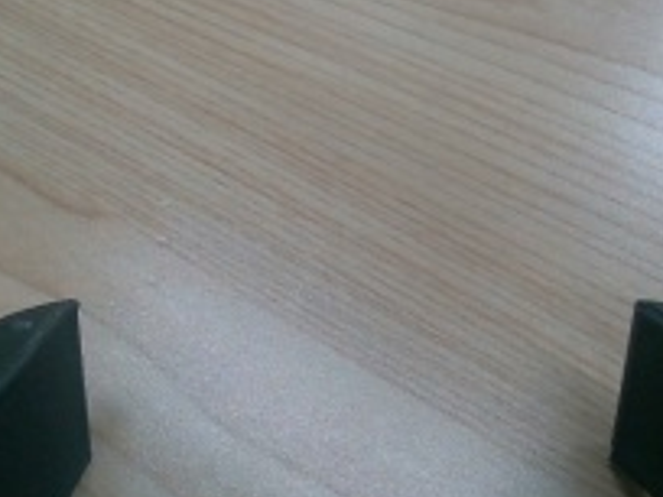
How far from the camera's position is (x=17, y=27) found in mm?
145

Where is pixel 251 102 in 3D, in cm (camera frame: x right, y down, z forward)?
(-1.5, -2.8, 13.6)

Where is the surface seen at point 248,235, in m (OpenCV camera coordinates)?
(-0.014, -0.002, 0.119)

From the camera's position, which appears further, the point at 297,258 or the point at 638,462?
the point at 297,258

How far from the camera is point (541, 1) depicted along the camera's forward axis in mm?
155

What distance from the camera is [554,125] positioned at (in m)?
0.136

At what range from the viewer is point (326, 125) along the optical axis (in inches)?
5.25

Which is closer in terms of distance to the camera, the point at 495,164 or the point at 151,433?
the point at 151,433

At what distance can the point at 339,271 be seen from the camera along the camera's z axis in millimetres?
116

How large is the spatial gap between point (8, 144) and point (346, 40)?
0.225ft

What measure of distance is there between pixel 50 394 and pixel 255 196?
0.187 ft

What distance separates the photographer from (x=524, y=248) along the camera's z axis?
12.0 cm

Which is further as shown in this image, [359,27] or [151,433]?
[359,27]

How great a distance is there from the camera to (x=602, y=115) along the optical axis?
138mm

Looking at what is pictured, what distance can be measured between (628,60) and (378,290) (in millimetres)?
75

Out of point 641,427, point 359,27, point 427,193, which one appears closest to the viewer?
point 641,427

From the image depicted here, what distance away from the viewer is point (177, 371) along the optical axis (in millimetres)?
105

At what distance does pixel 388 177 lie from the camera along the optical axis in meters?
0.127

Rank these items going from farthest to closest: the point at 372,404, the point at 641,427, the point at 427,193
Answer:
the point at 427,193 → the point at 372,404 → the point at 641,427

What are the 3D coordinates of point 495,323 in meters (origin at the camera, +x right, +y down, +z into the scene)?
(0.026, 0.012, 0.112)

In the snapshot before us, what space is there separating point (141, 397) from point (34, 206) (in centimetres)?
4.2

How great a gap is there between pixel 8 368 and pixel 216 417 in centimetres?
3.8
